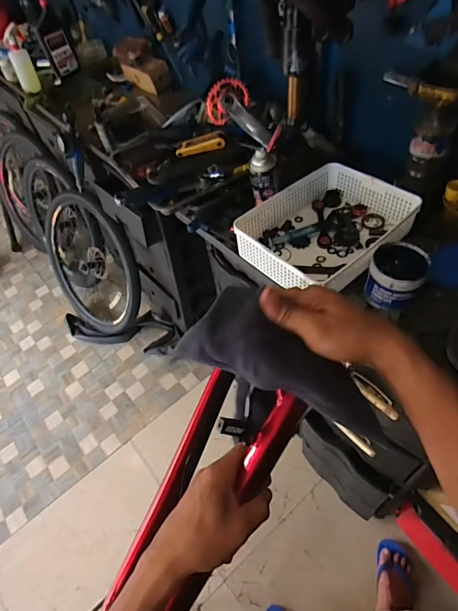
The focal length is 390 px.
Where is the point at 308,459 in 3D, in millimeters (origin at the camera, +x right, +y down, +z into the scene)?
(283, 551, 1405)

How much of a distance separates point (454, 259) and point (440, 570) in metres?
0.885

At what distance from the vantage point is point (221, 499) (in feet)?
1.203

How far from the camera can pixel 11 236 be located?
2.463 meters

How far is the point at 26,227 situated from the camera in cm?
242.1

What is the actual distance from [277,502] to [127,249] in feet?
3.660

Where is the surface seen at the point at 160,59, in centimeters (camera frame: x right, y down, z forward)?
(-24.3, -87.5, 139.7)

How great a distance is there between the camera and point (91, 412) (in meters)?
1.668

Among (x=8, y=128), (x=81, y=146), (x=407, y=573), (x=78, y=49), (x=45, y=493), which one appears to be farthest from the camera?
(x=8, y=128)

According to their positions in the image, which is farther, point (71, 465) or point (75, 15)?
point (75, 15)

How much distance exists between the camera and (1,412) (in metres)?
1.725

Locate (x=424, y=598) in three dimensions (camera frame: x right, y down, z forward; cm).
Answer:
(56.4, 84.3, 113.1)

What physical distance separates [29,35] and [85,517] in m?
2.076

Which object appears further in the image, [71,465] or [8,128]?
[8,128]

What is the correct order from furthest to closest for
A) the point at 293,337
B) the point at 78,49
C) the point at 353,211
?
the point at 78,49 > the point at 353,211 > the point at 293,337

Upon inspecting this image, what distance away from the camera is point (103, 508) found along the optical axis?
143.7cm

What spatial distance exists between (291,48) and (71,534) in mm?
1594

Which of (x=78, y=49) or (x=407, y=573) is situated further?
(x=78, y=49)

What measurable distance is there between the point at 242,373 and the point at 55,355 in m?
1.726

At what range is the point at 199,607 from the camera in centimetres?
123.1

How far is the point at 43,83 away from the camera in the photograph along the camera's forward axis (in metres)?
1.638

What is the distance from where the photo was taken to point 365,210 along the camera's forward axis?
91.0cm

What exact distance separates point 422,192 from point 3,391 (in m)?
1.847
